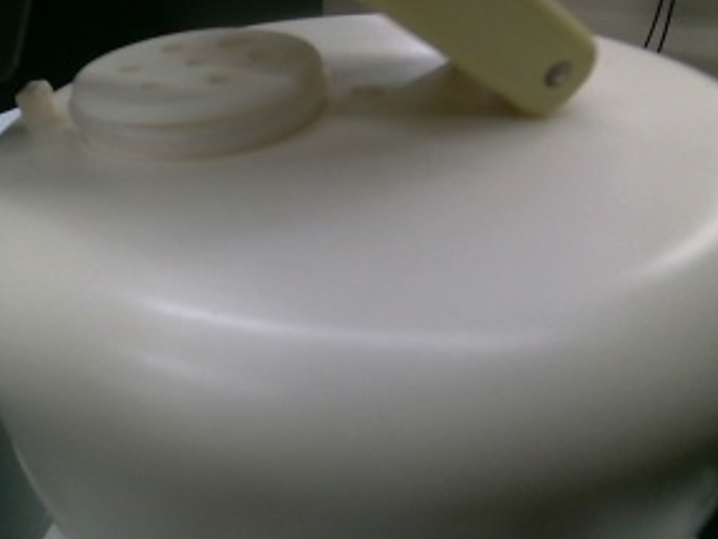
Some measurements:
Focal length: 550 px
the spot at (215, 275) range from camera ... 5.2 cm
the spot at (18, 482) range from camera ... 7.4 cm
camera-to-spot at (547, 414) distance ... 4.7 cm
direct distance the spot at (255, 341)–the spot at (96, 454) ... 2.0 cm
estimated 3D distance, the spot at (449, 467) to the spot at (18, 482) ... 6.5 cm
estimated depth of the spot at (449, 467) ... 4.6 cm
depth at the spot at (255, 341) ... 4.8 cm
